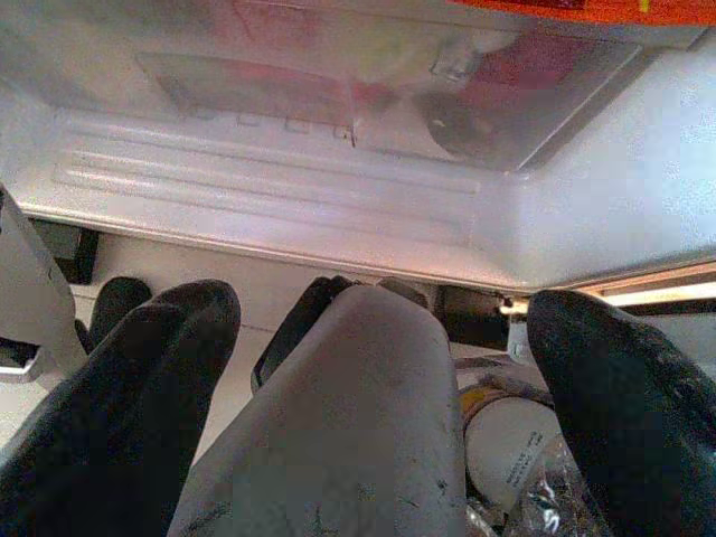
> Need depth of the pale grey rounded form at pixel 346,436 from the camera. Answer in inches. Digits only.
4.1
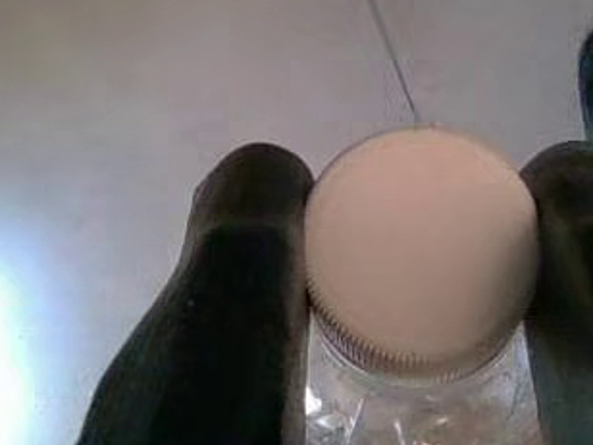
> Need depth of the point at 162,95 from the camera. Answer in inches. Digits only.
26.9
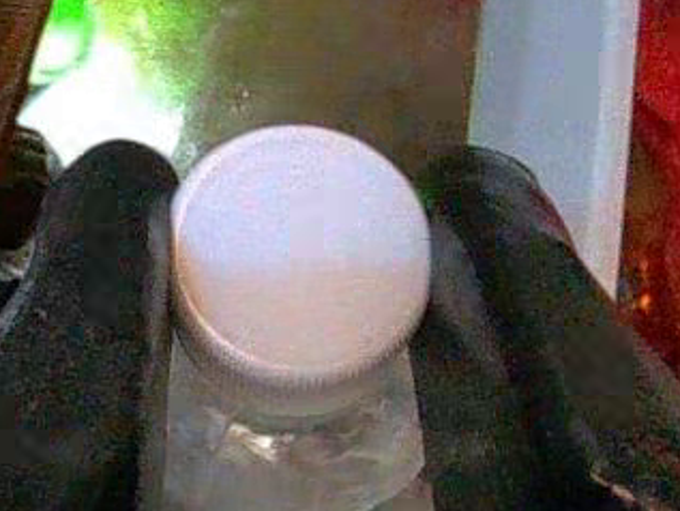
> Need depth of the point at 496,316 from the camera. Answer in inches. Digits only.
2.9
